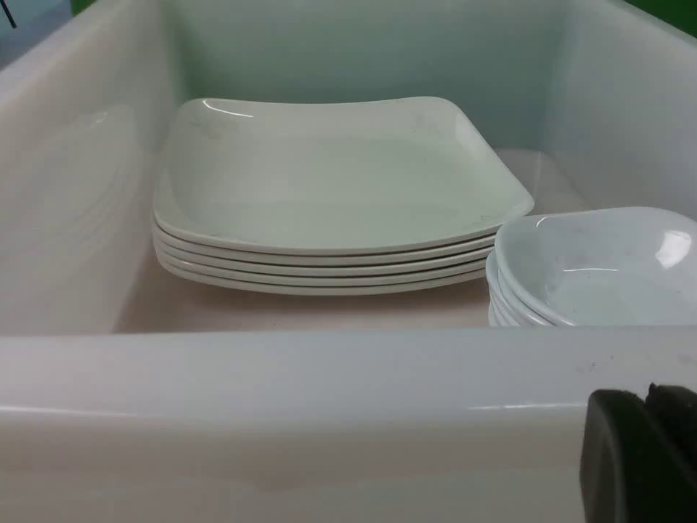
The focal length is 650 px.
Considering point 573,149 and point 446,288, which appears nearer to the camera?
point 446,288

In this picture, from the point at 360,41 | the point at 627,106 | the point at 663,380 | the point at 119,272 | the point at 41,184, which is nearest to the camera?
the point at 663,380

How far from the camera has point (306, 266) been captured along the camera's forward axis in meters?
0.338

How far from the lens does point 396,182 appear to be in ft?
1.511

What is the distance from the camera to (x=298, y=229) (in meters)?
0.409

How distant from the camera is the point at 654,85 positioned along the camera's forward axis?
408 mm

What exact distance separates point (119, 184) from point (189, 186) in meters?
0.056

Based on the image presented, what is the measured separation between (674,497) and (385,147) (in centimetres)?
43.3

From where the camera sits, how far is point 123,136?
391 mm

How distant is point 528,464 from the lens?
0.383 feet

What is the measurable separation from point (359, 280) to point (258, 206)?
11.8cm

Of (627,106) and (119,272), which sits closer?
(119,272)

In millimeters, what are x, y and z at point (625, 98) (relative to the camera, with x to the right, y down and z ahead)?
(191, -113, 443)

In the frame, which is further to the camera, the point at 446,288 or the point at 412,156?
the point at 412,156

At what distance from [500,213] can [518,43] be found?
217mm

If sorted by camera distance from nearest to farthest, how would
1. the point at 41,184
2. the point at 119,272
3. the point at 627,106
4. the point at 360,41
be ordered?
the point at 41,184 < the point at 119,272 < the point at 627,106 < the point at 360,41

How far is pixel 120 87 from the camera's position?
39.3 centimetres

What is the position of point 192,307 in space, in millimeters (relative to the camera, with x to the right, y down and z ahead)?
(-87, 26, 374)

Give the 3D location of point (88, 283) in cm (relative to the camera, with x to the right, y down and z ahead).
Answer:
(-12.6, 1.1, 33.0)

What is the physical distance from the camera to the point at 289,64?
0.540 metres

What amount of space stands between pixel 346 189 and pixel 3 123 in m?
0.230

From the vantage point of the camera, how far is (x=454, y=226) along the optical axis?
1.319 ft
